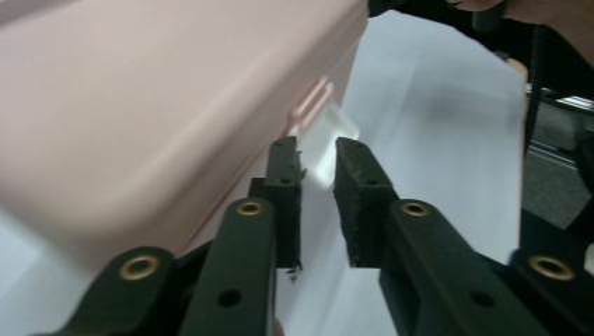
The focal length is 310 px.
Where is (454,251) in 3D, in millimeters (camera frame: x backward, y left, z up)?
(-61, -32, -17)

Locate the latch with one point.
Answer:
(329, 143)

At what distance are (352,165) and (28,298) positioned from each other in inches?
9.45

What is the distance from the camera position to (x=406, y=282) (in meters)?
0.07

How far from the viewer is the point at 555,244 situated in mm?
365

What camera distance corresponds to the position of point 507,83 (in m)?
0.39

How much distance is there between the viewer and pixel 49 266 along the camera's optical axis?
21.4 cm

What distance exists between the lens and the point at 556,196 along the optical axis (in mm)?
1011

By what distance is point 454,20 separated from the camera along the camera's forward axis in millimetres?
452

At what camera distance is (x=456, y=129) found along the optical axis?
331 mm

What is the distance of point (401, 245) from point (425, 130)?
0.946ft

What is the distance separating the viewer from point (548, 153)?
1120 mm

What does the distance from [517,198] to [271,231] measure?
0.30 m

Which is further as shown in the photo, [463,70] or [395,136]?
[463,70]

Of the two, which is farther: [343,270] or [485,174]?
[485,174]

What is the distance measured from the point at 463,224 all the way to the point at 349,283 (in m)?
0.12

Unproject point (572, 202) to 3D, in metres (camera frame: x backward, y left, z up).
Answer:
(-0.999, -0.911, -0.113)

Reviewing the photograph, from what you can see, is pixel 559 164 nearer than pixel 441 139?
No
